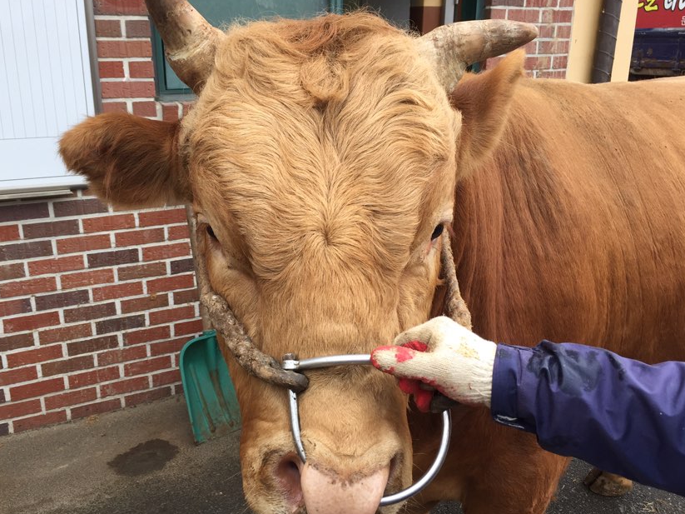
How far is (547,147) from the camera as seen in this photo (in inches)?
94.1

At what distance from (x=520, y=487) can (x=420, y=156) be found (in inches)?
54.0

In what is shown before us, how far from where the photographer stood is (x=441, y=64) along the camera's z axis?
6.05 ft

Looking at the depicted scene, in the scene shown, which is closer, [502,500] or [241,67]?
[241,67]

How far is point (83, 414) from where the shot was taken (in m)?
3.86

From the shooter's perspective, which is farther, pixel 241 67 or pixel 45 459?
pixel 45 459

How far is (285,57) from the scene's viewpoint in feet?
5.47

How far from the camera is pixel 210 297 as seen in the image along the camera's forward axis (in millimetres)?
1755

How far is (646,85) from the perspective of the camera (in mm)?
3202

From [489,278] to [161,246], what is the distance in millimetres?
2457

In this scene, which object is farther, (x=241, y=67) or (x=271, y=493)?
(x=241, y=67)

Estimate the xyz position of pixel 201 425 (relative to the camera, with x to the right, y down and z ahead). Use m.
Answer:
(-0.92, 1.10, 3.77)

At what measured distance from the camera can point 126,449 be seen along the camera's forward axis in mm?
3626

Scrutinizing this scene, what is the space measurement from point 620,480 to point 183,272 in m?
3.04

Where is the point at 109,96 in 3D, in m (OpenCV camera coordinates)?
(-1.40, -0.97, 3.48)

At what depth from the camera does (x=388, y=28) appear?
1857 mm

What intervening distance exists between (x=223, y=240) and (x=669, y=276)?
6.38ft

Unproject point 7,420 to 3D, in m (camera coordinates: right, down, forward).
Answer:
(-2.13, 1.04, 3.62)

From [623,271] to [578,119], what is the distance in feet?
2.27

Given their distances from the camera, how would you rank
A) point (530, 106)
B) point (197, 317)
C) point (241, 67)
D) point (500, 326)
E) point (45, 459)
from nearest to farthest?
point (241, 67), point (500, 326), point (530, 106), point (45, 459), point (197, 317)

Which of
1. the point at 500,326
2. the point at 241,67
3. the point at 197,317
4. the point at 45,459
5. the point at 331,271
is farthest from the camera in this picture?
the point at 197,317

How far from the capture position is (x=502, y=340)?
2.14m

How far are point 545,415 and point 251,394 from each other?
75cm
